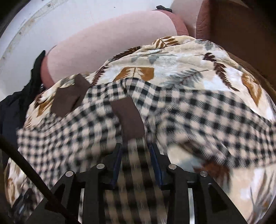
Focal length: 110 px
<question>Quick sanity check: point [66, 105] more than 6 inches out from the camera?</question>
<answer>Yes.</answer>
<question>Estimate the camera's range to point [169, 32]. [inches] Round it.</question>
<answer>Roughly 14 inches.</answer>
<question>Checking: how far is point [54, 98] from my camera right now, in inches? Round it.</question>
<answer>Depth: 11 inches.</answer>
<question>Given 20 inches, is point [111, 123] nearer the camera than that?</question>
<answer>Yes.</answer>
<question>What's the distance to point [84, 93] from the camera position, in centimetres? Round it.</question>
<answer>That's 27 centimetres.</answer>
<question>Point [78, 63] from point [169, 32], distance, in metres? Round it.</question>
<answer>Straight line: 0.44 metres.</answer>
